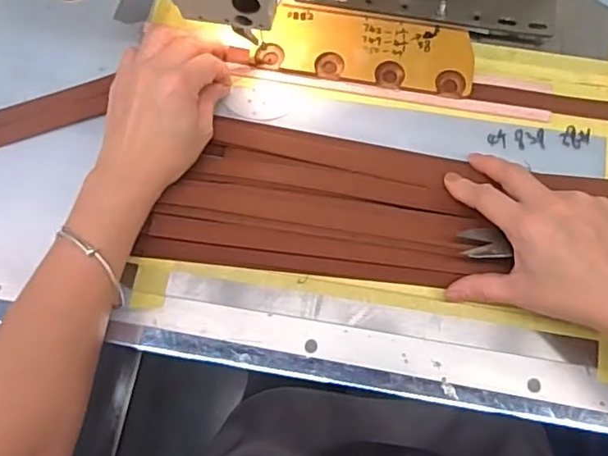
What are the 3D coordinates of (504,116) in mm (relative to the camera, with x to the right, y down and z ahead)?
(163, -91, 457)

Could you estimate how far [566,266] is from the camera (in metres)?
0.347

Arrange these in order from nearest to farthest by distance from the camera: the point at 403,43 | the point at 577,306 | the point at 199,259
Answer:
the point at 577,306 < the point at 199,259 < the point at 403,43

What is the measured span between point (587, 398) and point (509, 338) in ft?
0.217

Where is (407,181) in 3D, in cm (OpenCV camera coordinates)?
(7.8, -3.5, 42.8)

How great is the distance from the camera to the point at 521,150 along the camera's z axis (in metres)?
0.445

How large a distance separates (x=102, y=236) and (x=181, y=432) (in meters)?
0.900

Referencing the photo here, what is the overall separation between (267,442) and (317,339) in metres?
0.272

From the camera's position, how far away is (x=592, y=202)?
0.361 metres

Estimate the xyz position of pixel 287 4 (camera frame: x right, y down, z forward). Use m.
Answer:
(-0.013, -0.187, 0.481)

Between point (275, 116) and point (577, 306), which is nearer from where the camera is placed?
point (577, 306)

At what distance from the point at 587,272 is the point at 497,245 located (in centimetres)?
5.9

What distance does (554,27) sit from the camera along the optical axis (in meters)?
0.462

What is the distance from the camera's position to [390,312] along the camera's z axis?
0.411 metres

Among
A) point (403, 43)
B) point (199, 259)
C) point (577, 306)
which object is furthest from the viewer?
point (403, 43)

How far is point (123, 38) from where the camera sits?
0.499m

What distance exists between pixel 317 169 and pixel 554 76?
214mm

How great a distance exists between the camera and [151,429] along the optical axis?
45.68 inches

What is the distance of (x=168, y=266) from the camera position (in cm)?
43.2

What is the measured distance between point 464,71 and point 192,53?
215 mm

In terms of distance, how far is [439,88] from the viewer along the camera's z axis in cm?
46.0

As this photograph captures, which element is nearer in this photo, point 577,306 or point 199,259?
point 577,306

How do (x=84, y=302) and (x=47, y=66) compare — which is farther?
(x=47, y=66)
